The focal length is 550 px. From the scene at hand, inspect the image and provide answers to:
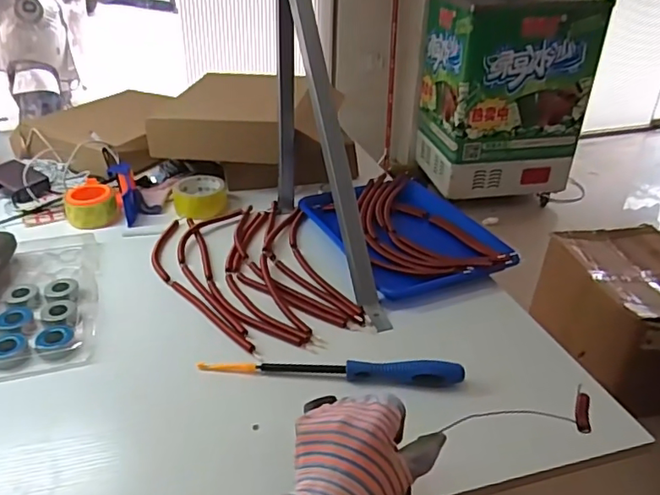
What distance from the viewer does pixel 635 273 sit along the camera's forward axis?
5.000ft

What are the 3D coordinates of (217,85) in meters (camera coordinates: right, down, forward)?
(-0.249, -0.358, 1.195)

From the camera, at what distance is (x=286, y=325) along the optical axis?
0.713 metres

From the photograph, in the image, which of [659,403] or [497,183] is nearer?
[659,403]

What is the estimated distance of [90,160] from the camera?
1.048m

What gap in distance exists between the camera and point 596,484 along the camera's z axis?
4.582ft

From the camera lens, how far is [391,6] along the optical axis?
2.421m

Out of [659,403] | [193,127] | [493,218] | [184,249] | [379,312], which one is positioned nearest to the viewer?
[379,312]

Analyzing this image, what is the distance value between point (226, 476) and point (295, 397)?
11.1 centimetres

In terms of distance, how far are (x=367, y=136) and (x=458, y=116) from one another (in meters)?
0.553

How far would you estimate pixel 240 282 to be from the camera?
0.789m

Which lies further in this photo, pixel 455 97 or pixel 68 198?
pixel 455 97

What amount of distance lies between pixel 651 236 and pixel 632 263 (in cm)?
12.7

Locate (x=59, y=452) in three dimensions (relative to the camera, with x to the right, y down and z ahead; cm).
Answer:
(-27.2, 20.6, 53.7)

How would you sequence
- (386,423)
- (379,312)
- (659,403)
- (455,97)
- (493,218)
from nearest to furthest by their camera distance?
(386,423), (379,312), (659,403), (455,97), (493,218)

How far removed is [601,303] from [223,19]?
176.6 centimetres

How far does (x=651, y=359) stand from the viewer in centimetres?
134.6

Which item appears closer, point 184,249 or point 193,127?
point 184,249

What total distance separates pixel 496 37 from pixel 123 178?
158.2 centimetres

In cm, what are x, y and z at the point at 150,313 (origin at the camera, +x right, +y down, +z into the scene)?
(-24.3, 8.9, 72.4)

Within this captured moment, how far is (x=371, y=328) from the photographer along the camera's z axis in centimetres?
71.7

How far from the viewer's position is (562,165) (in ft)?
7.555

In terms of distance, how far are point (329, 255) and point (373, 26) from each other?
191.5 cm
